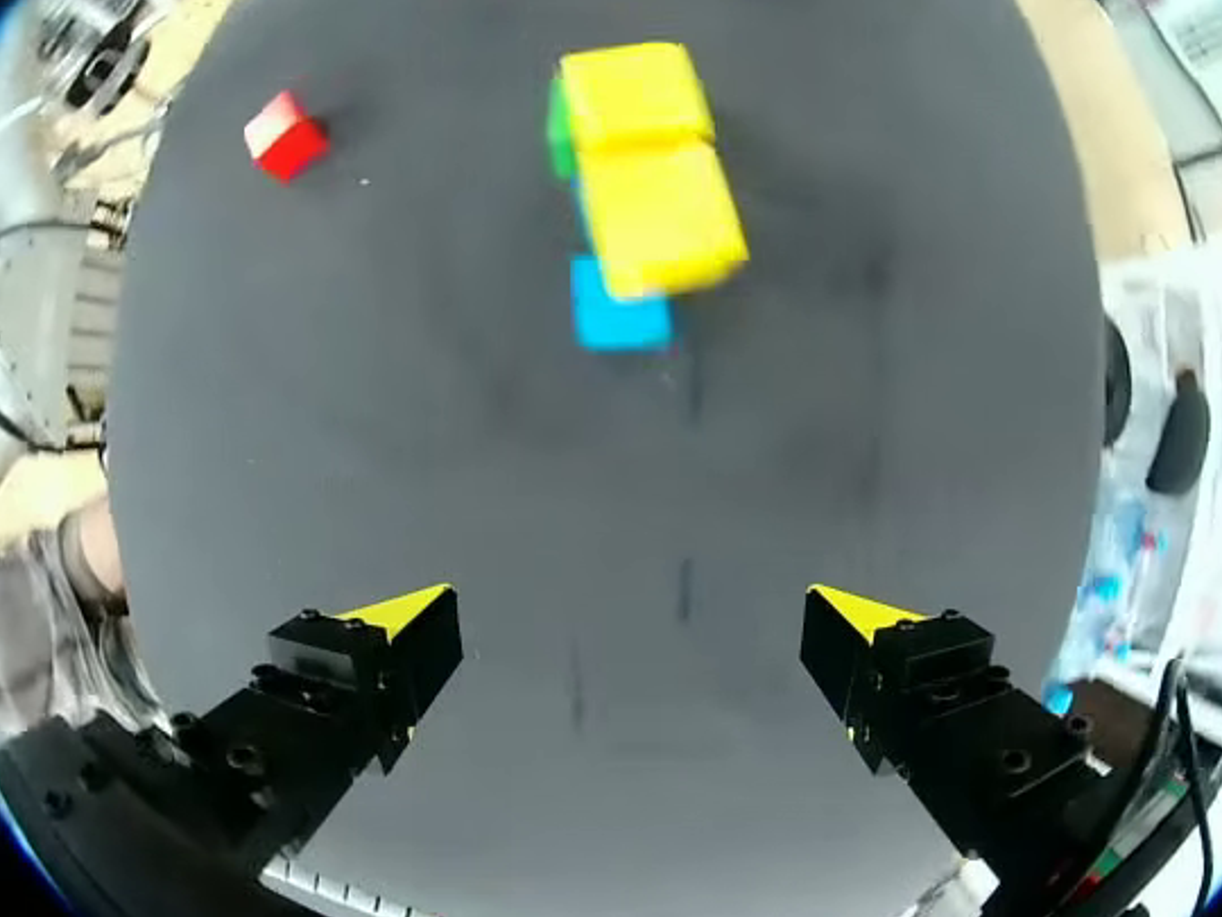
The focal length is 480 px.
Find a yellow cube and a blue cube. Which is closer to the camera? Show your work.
Yellow cube: at (637, 96), depth ≈ 9.4 cm
Blue cube: at (605, 322), depth ≈ 15.8 cm
Compare the depths: 9.4 < 15.8
Answer: yellow cube
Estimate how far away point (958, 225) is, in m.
0.193
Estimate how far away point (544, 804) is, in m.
0.195
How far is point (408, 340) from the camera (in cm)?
17.8
